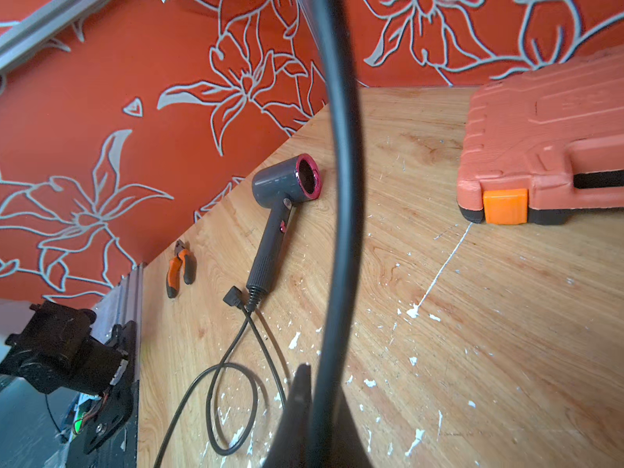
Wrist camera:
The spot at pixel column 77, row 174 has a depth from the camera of 58 centimeters.
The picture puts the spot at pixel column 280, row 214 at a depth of 43 centimeters.
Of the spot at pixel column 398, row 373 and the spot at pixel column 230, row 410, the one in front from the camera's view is the spot at pixel column 398, row 373.
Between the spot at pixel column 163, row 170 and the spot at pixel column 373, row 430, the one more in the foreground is the spot at pixel column 373, row 430.
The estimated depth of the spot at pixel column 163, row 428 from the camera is 33 centimeters.
